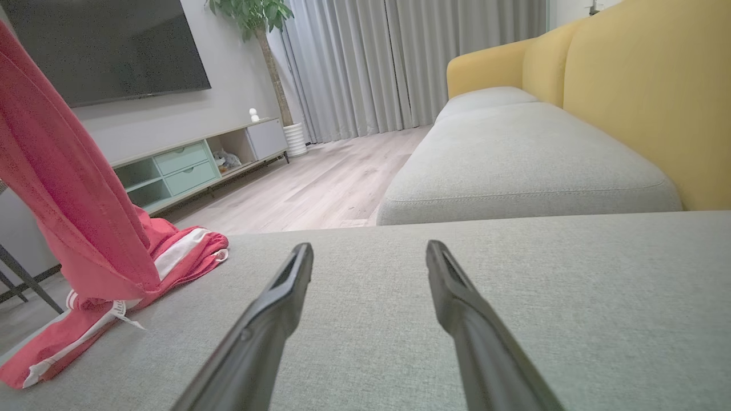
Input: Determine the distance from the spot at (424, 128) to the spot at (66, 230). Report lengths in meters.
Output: 3.375 m
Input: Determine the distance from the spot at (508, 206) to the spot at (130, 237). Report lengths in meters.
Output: 0.570 m
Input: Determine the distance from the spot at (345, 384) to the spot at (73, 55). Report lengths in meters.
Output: 2.538 m
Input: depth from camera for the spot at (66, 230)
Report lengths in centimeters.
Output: 25.3 cm
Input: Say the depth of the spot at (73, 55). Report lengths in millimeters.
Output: 1597 mm
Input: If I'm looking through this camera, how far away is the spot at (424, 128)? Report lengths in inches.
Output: 128.8 in
